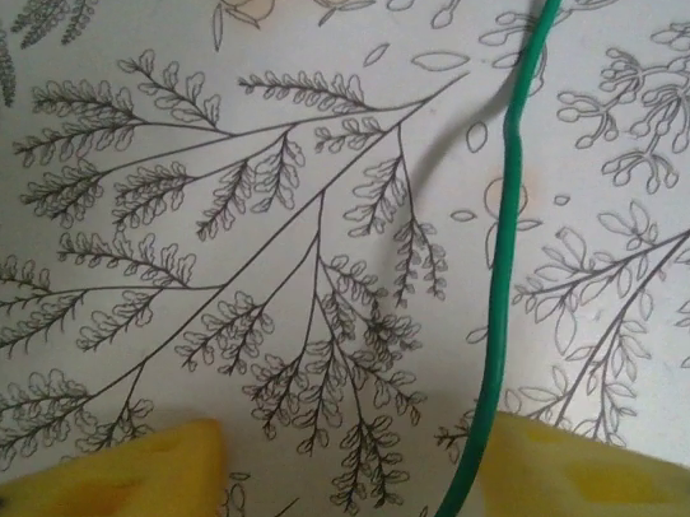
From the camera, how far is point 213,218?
0.10 m

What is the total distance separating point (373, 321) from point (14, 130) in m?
0.08

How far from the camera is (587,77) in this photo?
0.10 m

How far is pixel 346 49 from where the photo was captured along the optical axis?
10.0cm

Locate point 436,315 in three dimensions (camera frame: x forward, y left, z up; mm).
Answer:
(99, -18, -11)

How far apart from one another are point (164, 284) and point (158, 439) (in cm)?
2.9

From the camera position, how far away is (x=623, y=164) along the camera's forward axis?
10.2cm

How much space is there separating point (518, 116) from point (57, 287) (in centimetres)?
9.7

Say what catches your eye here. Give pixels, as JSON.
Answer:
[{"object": "green cable", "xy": [509, 232]}]

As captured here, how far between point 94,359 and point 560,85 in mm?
108

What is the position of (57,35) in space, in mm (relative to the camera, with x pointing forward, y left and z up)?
(97, 57, 44)

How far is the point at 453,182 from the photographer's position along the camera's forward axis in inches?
3.94

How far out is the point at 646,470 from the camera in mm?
68

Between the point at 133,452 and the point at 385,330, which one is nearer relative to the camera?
the point at 133,452

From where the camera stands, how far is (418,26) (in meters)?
0.10

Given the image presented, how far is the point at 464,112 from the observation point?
101mm
